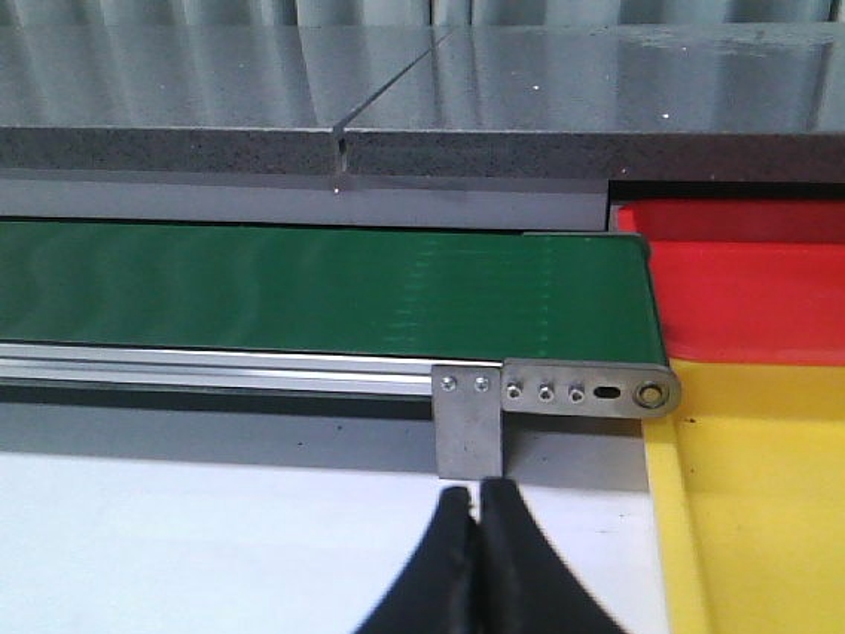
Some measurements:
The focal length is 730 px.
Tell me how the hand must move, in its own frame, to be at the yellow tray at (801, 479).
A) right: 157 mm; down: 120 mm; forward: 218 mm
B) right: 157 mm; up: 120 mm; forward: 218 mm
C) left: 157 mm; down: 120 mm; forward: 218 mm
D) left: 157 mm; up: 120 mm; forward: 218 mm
A
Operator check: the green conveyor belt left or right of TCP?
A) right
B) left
B
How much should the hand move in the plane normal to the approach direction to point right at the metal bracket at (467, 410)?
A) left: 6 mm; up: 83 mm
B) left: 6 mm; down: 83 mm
B
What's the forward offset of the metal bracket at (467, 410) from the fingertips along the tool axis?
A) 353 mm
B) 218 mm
B
